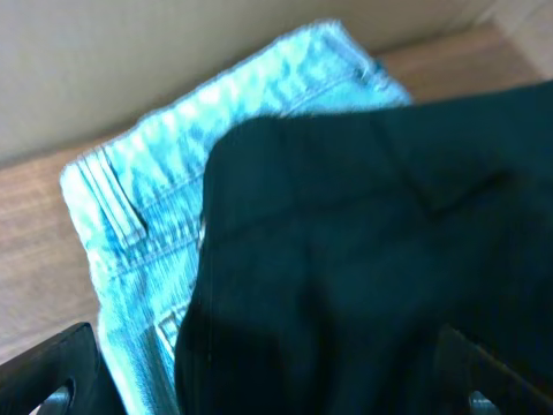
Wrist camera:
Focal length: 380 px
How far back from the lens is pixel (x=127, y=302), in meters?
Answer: The camera is 0.163 m from pixel (x=127, y=302).
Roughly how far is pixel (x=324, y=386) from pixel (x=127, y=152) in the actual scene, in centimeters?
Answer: Roughly 13.7 cm in a straight line.
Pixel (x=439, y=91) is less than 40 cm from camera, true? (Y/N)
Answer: Y
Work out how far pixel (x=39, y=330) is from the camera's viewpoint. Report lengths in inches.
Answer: 6.9 in or so.
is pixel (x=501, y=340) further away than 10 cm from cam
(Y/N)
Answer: Y
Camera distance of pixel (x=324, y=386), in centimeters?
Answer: 14.7 cm from the camera.
